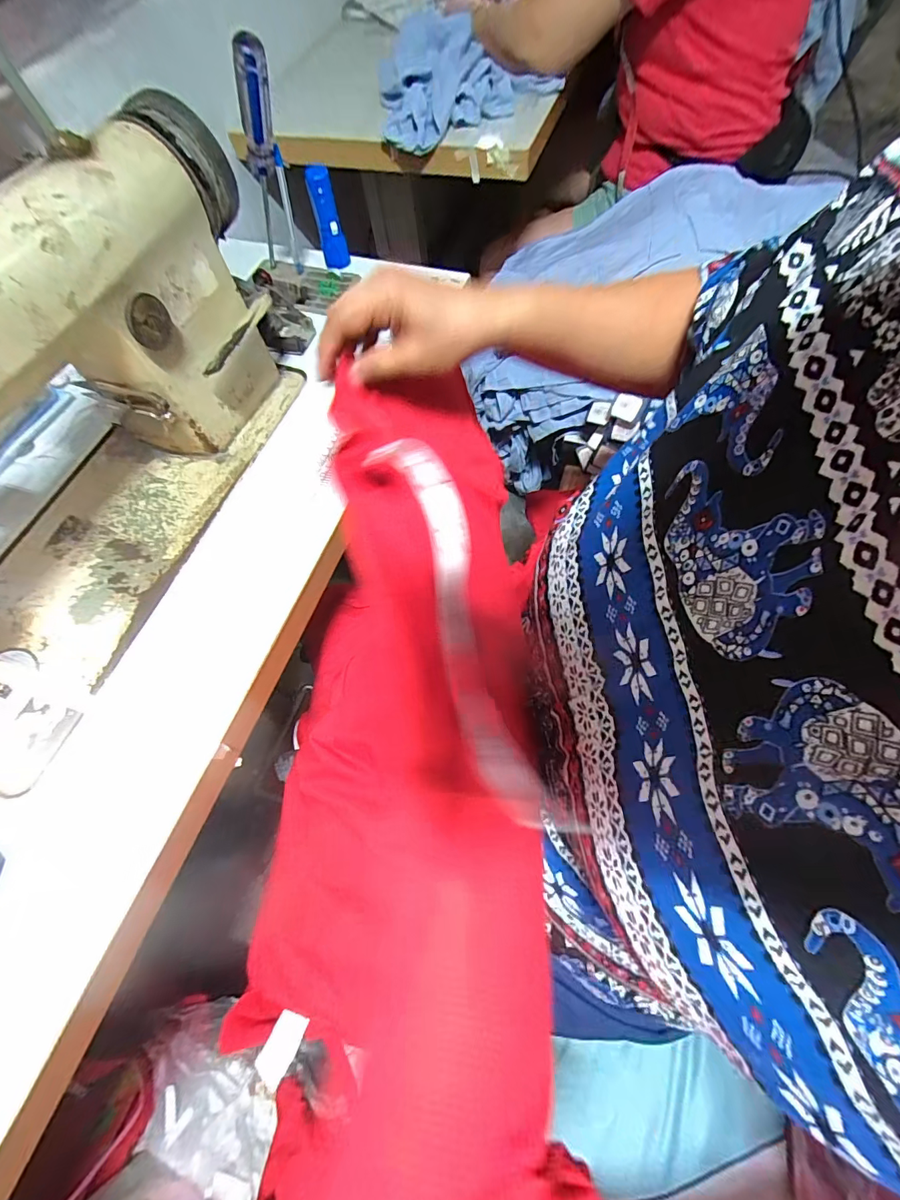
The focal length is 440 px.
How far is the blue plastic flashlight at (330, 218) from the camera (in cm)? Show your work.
Edge pixels: (313, 165), (340, 270)
Physical size ≈ 13.2 cm
Size in the image = √((340 - 313)² + (270 - 165)²) = 108 px
Depth = focal length · physical size / size in the image = 440 · 13.2 / 108 = 53.8 cm
